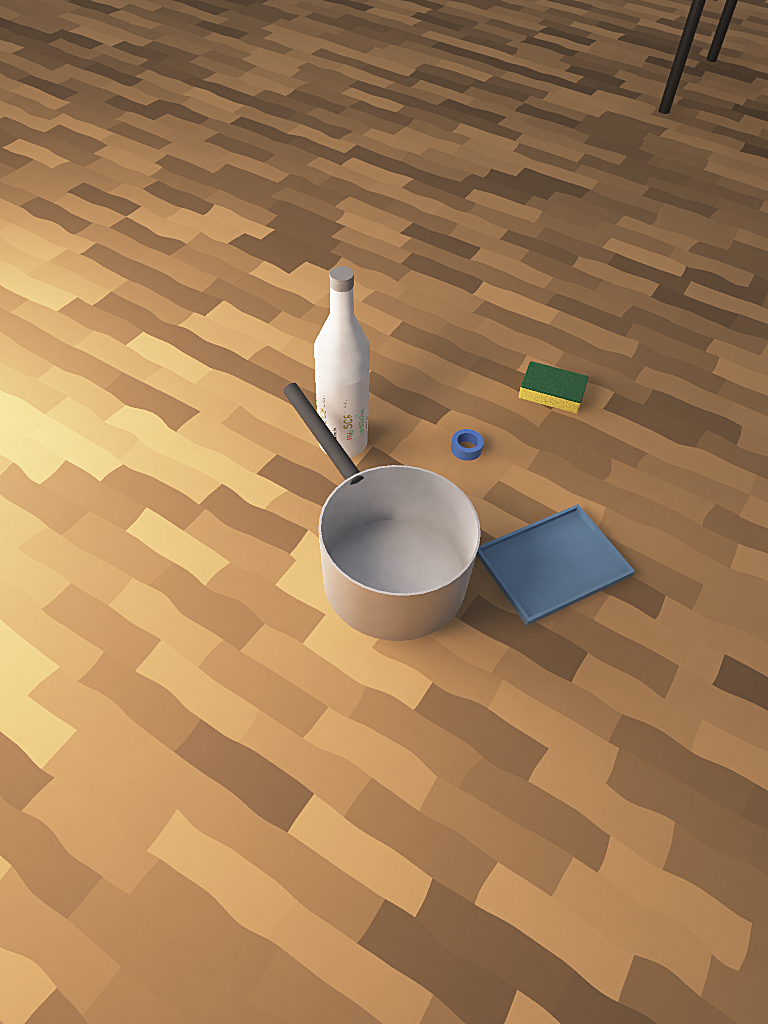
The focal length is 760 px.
- Can you tell how far the pot at (392, 542) is from the camera, in cm? Round it.
- 106 cm
- How far would I have to move to get from the tray at (553, 563) to the bottle at (343, 367) in a straight line, in cm? Round it.
- 39 cm
- Is the sponge at (553, 387) nearer to the point the photo was taken from than the tray at (553, 563)? Write 1 for yes and 0 for no.
- 0
- Is the distance from the camera to the spot at pixel (290, 836) greater than the distance to the bottle at (343, 367)? Write 1 for yes and 0 for no.
- 0
